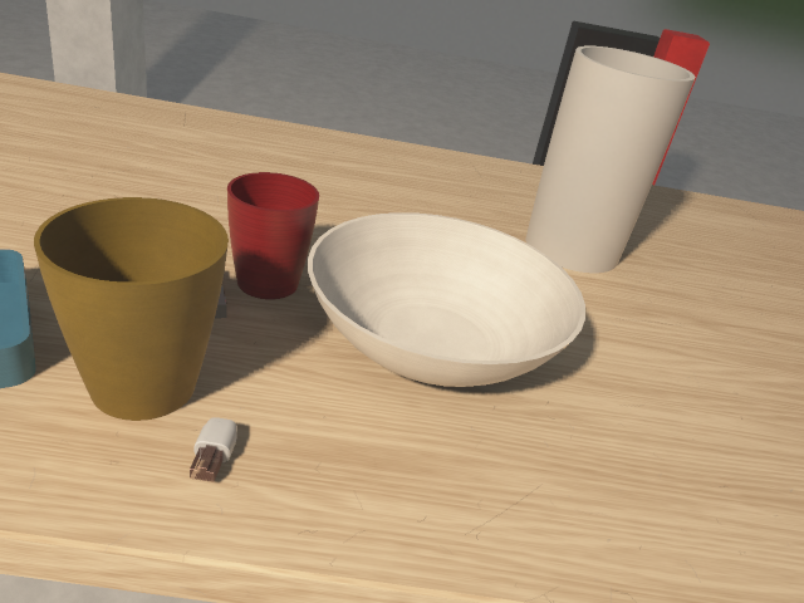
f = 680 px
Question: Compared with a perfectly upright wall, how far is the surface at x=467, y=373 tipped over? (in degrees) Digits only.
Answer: 27

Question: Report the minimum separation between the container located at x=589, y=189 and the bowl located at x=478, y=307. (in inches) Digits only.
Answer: 3.4

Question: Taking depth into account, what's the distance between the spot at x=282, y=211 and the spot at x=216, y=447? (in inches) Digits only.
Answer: 6.2

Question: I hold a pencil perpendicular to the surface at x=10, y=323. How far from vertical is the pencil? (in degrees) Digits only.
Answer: 0

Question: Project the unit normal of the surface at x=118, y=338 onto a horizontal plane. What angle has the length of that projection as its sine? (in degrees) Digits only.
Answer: 81

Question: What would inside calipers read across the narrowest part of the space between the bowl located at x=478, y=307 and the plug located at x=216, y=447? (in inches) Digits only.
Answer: 3.0

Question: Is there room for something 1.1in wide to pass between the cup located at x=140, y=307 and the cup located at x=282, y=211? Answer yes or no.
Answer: Yes

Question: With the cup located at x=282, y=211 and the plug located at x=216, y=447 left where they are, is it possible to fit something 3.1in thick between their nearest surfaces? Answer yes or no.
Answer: Yes

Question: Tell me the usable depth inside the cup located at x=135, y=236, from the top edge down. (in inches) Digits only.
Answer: 3.6

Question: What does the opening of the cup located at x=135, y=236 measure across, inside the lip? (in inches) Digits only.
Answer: 3.2

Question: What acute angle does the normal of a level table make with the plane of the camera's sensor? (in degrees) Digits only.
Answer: 32

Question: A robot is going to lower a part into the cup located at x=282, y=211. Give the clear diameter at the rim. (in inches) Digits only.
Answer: 2.2

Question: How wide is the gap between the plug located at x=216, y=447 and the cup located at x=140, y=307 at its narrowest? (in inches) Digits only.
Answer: 0.9

